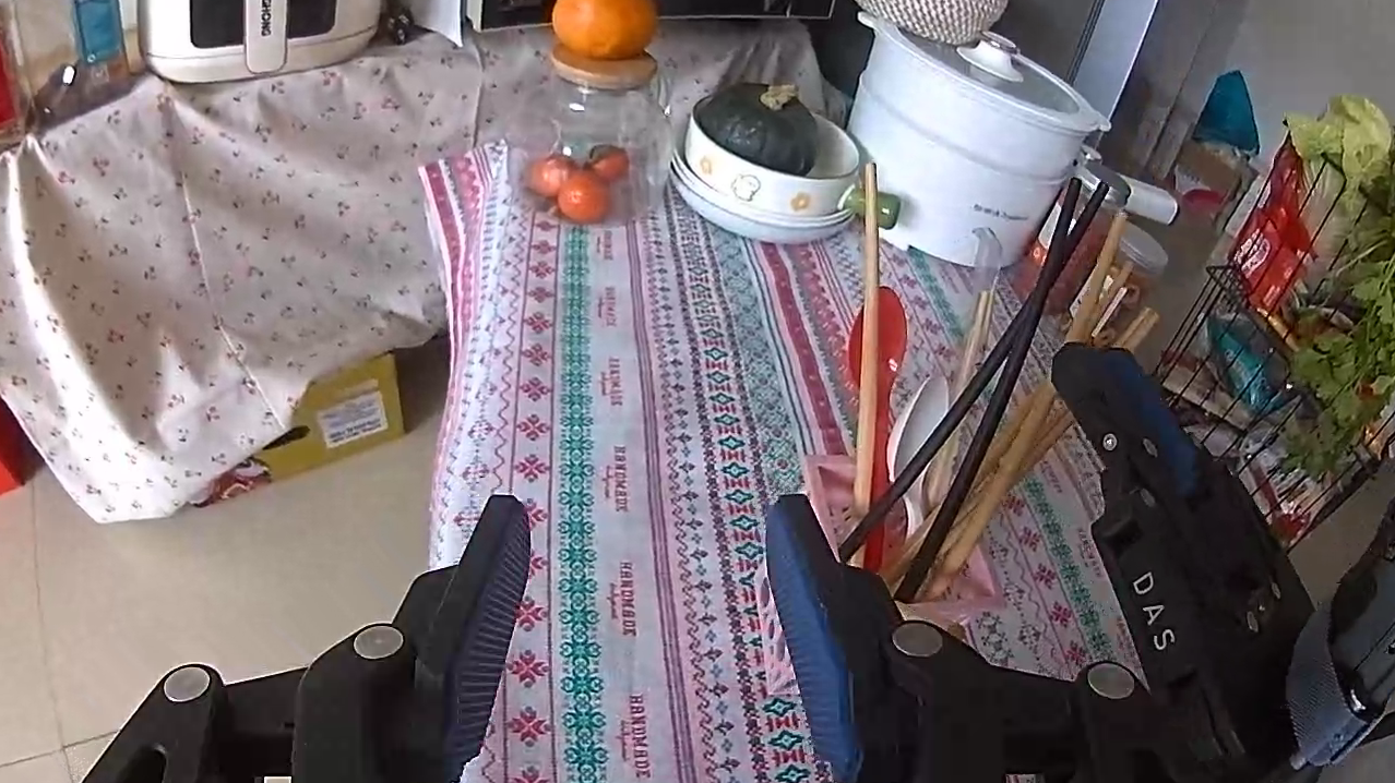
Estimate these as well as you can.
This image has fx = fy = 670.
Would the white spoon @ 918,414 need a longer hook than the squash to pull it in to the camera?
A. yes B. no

B

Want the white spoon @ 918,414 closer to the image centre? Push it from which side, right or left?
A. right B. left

A

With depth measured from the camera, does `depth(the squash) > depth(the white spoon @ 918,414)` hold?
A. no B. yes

B

